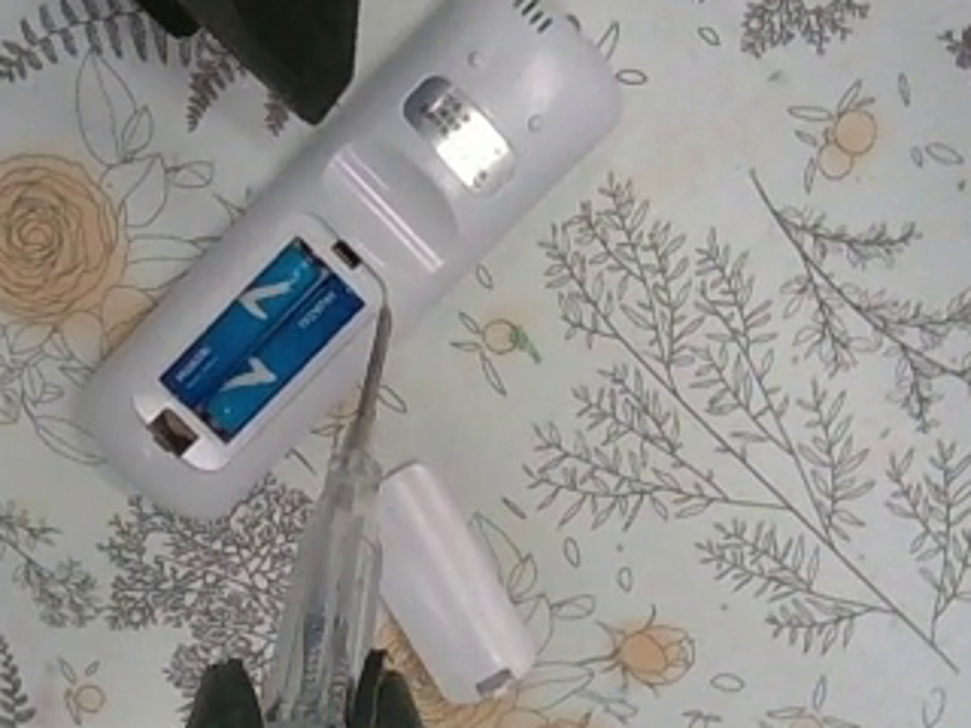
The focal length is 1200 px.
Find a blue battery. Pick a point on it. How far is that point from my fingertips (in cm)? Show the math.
Where the fingertips would meet: pixel (317, 697), depth ~ 14.9 cm
Blue battery: pixel (283, 286), depth ~ 26.5 cm
Forward = object depth - fingertip depth = 26.5 - 14.9 = 11.6 cm
Right of the fingertips ~ -0.9 cm
Down from the fingertips ~ -7.6 cm
Total distance = sqrt(forward**2 + right**2 + down**2) = sqrt(11.6**2 + (-0.9)**2 + (-7.6)**2) = 13.9 cm
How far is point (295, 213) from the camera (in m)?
0.263
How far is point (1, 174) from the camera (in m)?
0.280
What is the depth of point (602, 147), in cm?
27.6
